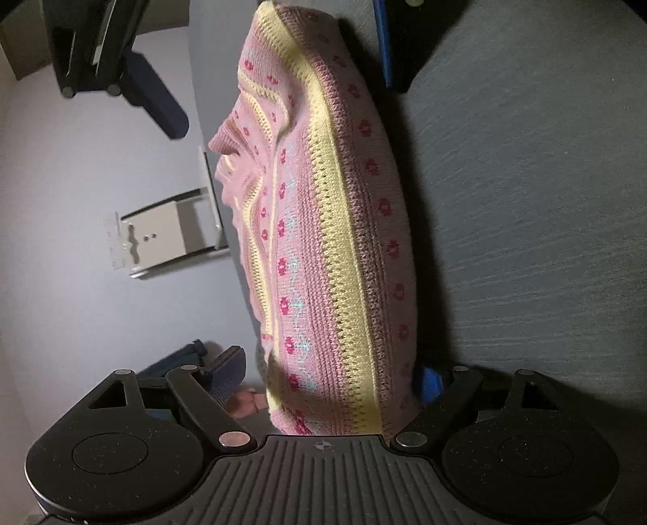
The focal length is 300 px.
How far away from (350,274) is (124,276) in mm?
1645

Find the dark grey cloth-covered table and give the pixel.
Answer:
(538, 210)

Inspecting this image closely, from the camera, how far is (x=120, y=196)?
1.382 metres

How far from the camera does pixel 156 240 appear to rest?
4.556ft

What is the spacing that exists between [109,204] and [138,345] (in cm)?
79.2

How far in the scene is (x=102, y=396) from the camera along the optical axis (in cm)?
7.1

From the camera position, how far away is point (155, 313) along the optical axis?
4.626ft

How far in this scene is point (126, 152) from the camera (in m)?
1.402

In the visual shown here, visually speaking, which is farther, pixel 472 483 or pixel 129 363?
pixel 129 363

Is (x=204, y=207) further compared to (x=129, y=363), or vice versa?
(x=204, y=207)

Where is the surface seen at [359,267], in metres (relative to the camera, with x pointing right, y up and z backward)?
(0.012, 0.004, -0.105)

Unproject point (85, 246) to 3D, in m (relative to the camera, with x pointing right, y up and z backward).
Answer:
(-1.296, 0.173, -1.284)

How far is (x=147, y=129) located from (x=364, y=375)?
1959 millimetres

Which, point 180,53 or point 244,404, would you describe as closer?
point 244,404

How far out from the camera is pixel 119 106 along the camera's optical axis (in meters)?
1.382

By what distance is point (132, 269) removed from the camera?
1350 mm

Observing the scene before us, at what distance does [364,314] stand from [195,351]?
145.1cm

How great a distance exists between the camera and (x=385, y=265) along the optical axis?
0.107m
